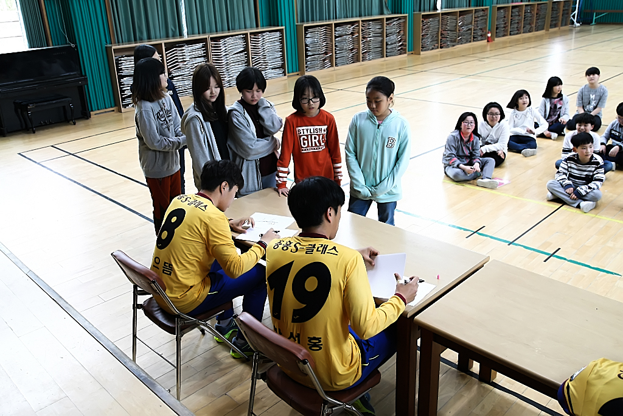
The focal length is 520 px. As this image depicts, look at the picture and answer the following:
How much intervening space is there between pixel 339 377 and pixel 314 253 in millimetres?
456

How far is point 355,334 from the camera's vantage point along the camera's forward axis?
6.66 feet

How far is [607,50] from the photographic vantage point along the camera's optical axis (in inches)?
512

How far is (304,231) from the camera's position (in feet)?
5.98

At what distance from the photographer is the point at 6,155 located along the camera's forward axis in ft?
21.6

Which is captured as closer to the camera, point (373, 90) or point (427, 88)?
point (373, 90)

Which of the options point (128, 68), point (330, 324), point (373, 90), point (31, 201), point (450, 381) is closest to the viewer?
point (330, 324)

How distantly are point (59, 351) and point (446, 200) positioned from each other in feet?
10.9

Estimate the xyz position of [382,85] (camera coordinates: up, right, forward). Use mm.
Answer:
(700, 406, 2961)

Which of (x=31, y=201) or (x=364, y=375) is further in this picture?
(x=31, y=201)

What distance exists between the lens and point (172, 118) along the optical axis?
360 cm

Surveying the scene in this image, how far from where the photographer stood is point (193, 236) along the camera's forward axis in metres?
2.26

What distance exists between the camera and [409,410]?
2107mm

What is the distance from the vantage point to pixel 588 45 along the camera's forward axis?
13.9 metres

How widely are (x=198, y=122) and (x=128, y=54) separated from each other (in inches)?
249

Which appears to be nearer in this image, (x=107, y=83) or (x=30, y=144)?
(x=30, y=144)

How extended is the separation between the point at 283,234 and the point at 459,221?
2.15 meters

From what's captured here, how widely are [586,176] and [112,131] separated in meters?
6.17

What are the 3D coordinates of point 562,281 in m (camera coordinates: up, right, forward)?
(-0.46, 1.58, 3.26)

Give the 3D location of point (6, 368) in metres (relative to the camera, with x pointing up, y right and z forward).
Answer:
(-0.82, -1.56, 2.63)

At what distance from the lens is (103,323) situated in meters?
3.06

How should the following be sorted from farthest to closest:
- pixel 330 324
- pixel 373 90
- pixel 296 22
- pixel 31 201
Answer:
pixel 296 22 → pixel 31 201 → pixel 373 90 → pixel 330 324

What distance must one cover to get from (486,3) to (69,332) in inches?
612
